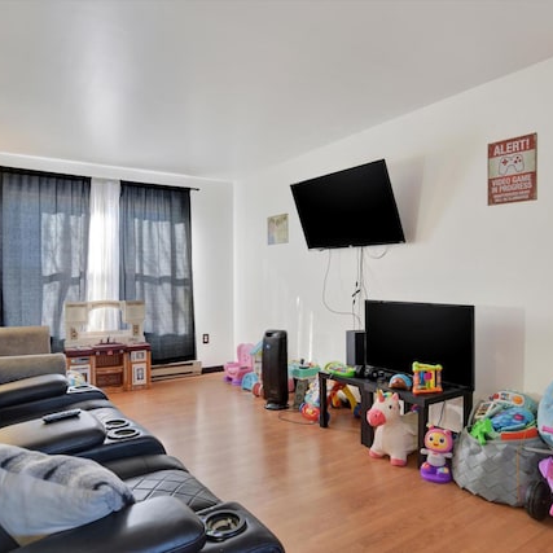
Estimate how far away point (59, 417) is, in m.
2.035
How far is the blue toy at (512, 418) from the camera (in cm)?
256.6
